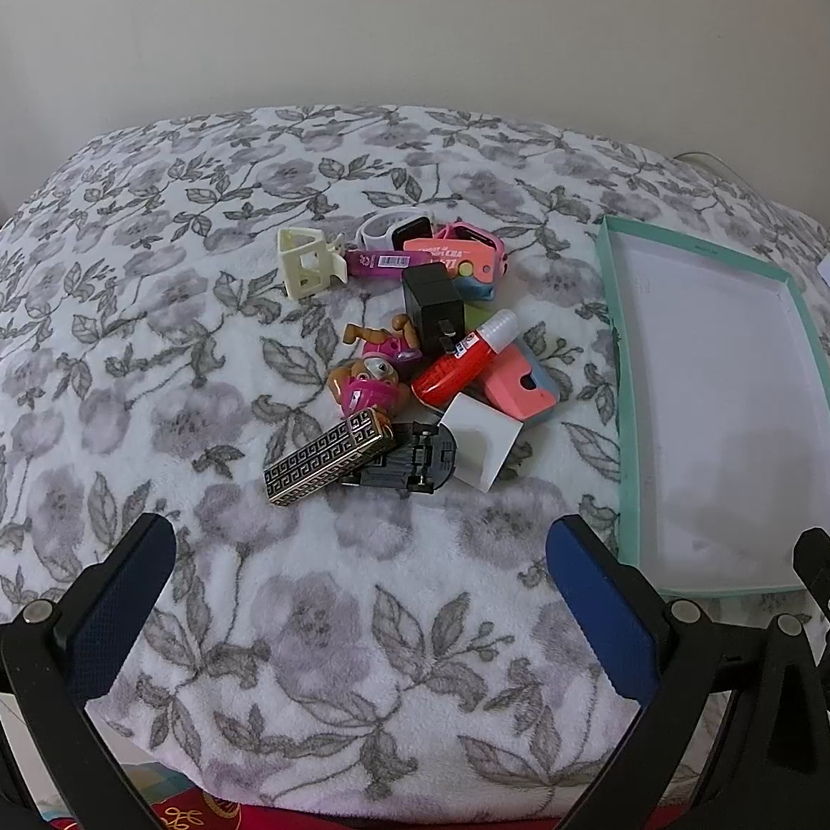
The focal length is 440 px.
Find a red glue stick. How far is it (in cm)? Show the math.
Pixel: (453, 370)
Opposite edges: (421, 401), (516, 316)
Size in the image = √((516 − 421)² + (401 − 316)²) = 127 px
Real size ≈ 7.6 cm
Depth = focal length × real size ÷ size in the image = 440 × 7.6 ÷ 127 = 26.3 cm
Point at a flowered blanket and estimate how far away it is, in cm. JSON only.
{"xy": [345, 651], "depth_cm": 20.5}
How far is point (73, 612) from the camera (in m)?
0.06
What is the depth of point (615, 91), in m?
0.40
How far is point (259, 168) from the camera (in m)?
0.45
